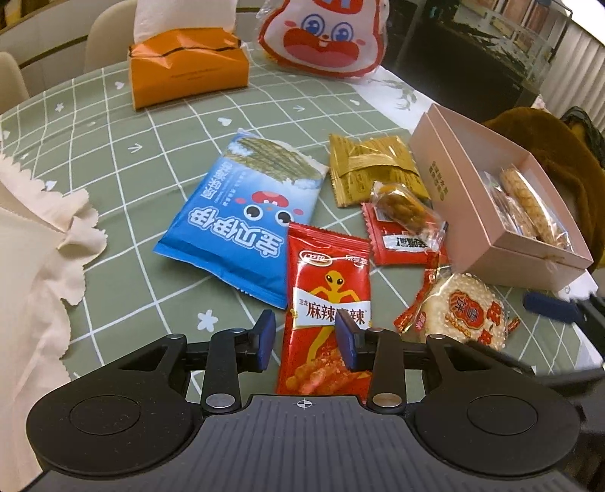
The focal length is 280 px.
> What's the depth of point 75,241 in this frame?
I'd estimate 0.157 metres.
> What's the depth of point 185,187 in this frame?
I'd estimate 0.218 metres.
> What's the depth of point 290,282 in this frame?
I'd estimate 0.169 metres.
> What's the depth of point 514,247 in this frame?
I'd estimate 0.177 metres.
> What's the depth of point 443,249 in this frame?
I'd estimate 0.233 metres.
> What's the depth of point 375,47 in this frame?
I'd estimate 0.370 metres.
